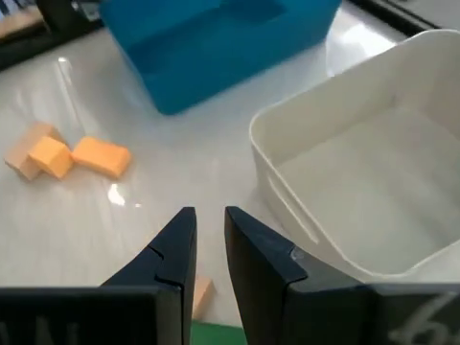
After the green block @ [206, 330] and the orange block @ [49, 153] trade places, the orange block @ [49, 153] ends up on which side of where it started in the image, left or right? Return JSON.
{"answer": "right"}
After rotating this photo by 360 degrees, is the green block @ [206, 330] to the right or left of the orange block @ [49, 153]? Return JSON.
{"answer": "right"}
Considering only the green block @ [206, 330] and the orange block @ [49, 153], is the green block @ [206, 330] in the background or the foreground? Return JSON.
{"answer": "the foreground"}
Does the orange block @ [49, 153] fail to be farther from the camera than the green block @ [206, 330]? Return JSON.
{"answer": "no"}
